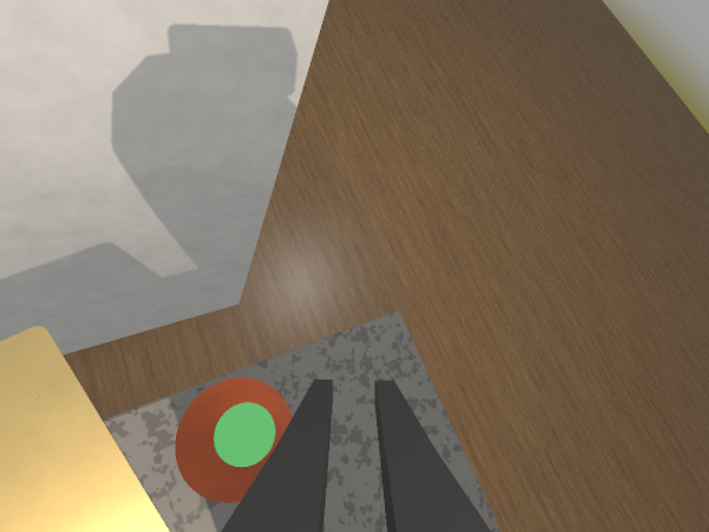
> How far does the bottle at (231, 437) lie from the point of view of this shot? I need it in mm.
~191 mm
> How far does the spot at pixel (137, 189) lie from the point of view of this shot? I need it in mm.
~557 mm
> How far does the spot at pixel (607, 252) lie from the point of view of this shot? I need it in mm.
~2087 mm
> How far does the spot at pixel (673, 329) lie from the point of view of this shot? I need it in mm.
~2021 mm
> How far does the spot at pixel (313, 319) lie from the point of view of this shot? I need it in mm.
~1334 mm
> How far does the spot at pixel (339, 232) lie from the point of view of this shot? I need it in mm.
~1522 mm
